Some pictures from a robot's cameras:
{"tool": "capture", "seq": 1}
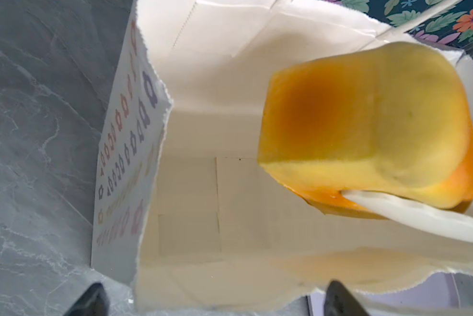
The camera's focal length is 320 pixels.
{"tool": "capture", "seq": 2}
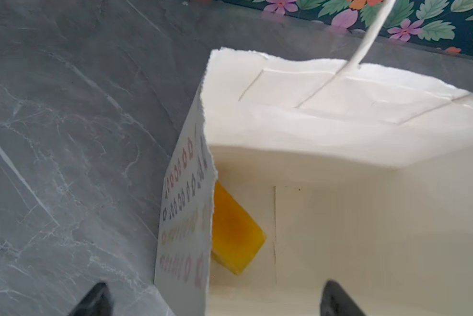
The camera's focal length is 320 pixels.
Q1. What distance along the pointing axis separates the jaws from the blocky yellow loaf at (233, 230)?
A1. 16.9 centimetres

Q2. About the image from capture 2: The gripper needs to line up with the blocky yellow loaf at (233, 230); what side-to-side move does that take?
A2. right 1.7 centimetres

